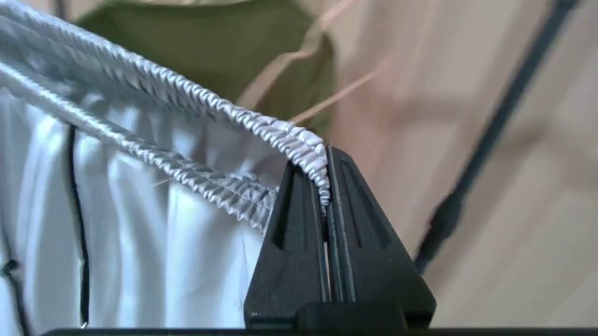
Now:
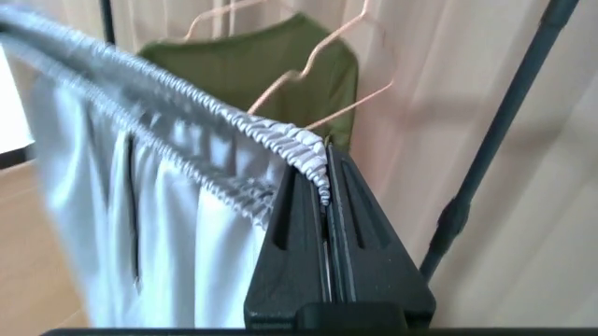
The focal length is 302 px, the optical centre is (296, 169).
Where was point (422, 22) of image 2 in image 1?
[409, 15]
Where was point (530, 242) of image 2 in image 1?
[511, 249]
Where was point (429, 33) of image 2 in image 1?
[415, 26]
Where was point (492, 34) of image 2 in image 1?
[480, 29]
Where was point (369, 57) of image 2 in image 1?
[351, 52]
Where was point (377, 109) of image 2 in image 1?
[359, 107]
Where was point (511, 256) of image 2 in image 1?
[492, 264]
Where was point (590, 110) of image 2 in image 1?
[573, 112]
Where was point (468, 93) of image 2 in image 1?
[454, 92]
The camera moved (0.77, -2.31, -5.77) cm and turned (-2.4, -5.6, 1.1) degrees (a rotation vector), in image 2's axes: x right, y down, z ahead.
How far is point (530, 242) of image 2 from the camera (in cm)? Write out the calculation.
In image 1: (511, 249)
Lens distortion: small
Corrected for the turn = (511, 249) rotated by (2.4, 5.6, -1.1) degrees = (558, 237)
Shift in x = 558 - 530 = 28 px
Pixels from centre = 558 - 296 = 262 px
Depth = (focal length * move right - pixels from centre * move ahead) / shift = (302 * 0.77 - 262 * (-5.77)) / 28 = (232.54 - (-1511.74)) / 28 = 1744.28 / 28 = 62.3 cm
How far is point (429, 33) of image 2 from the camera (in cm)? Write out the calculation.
In image 1: (415, 26)
Lens distortion: small
Corrected for the turn = (415, 26) rotated by (2.4, 5.6, -1.1) degrees = (451, 0)
Shift in y = 0 - 33 = -33 px
Pixels from centre = 0 - 169 = -169 px
Depth = (focal length * move down - pixels from centre * move ahead) / shift = (302 * (-2.31) - (-169) * (-5.77)) / (-33) = (-697.62 - 975.13) / (-33) = -1672.75 / (-33) = 50.7 cm
